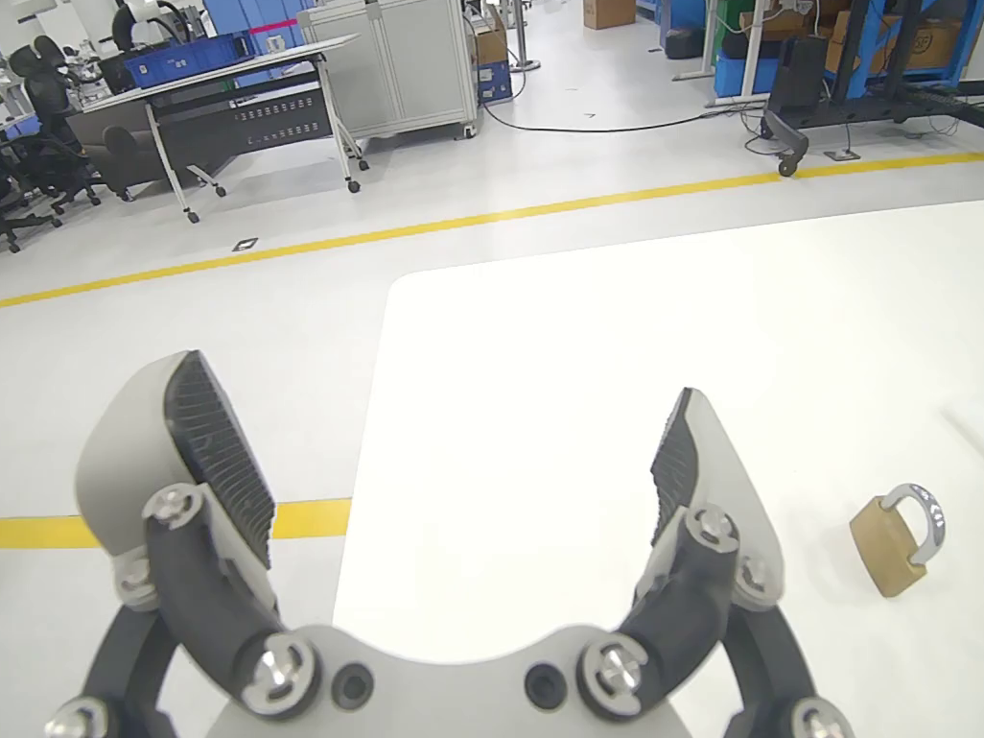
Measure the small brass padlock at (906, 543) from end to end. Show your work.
Actual size ≈ 4.2 cm
Edges: (883, 496), (923, 576)
Apparent size = √((923 − 883)² + (576 − 496)²) = 89 px
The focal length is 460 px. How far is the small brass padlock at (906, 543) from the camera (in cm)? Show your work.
Distance = focal length × actual size / apparent size = 460 × 4.2 / 89 = 21.7 cm
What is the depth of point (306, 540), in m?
1.073
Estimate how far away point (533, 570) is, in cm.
28.2
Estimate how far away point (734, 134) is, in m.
2.291
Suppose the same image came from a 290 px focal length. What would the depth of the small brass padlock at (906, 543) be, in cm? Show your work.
Distance = focal length × actual size / apparent size = 290 × 4.2 / 89 = 13.7 cm
